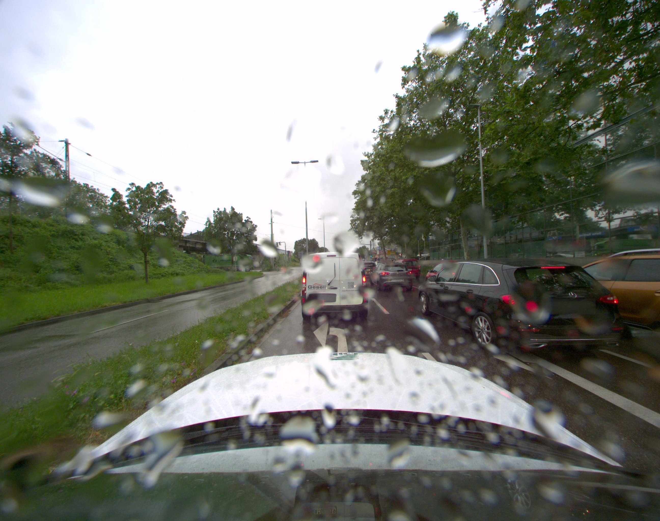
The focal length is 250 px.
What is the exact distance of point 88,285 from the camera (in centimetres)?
1578

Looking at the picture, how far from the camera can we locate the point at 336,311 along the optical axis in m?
6.06

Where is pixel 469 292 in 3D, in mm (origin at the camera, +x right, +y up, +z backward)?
(2481, -613, -4549)

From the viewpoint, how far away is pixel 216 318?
6502 millimetres

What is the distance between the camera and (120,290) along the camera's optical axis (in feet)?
50.5

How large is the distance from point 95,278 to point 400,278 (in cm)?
2003

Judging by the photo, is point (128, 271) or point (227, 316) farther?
point (128, 271)

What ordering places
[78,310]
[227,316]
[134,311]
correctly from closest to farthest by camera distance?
[227,316] < [78,310] < [134,311]

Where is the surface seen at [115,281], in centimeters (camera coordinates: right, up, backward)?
(-1587, -162, -1792)

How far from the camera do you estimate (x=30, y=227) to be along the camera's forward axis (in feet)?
64.9

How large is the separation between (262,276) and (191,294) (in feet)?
54.2

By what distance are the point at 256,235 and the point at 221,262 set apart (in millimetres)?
20991

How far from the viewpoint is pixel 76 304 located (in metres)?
9.82

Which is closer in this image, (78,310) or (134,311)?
(78,310)

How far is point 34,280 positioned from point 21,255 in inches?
104

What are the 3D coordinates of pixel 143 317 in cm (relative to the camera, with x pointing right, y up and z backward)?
(-634, -191, -820)

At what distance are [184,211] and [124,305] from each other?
10.6m

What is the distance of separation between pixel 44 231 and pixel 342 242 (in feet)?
88.3

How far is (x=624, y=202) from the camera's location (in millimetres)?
21907

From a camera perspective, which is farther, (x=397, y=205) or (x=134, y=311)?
(x=397, y=205)

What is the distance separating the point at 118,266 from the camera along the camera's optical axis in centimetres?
2156

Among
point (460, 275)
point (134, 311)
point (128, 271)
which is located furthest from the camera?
point (128, 271)

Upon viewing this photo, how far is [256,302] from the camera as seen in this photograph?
787 centimetres
